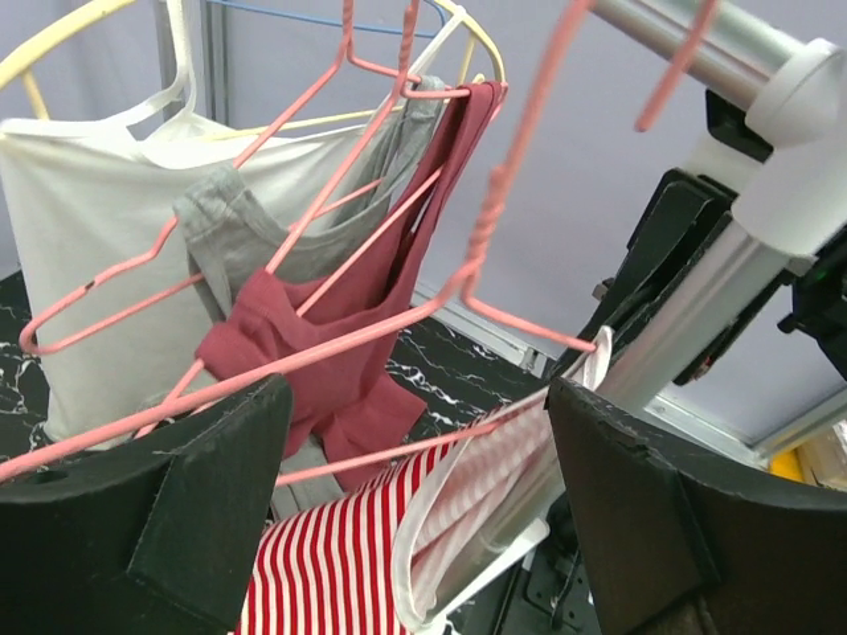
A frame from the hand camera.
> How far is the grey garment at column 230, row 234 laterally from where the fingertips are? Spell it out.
left eleven centimetres
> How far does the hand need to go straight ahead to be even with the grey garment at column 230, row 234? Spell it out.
fifteen centimetres
